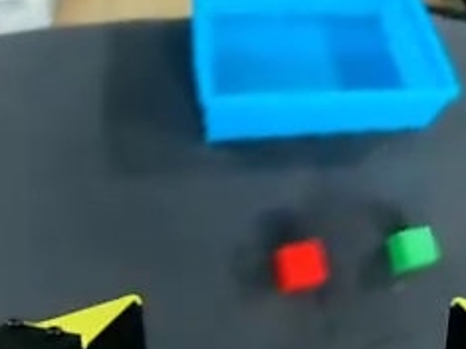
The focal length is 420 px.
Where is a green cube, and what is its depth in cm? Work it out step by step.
Location: (411, 248)
Edges: (389, 257), (435, 242)
Apparent size = √((435 - 389)² + (257 - 242)²) = 48 px
True size ≈ 4.0 cm
Depth = focal length × true size / apparent size = 420 × 4.0 / 48 = 35.0 cm
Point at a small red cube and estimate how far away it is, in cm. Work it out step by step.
Location: (302, 268)
Edges: (277, 270), (325, 261)
Apparent size = √((325 - 277)² + (270 - 261)²) = 49 px
True size ≈ 3.7 cm
Depth = focal length × true size / apparent size = 420 × 3.7 / 49 = 31.7 cm
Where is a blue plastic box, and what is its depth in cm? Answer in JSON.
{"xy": [310, 46], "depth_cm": 43.5}
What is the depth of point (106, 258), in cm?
29.4
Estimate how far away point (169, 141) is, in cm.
35.3
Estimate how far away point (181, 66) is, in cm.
39.2
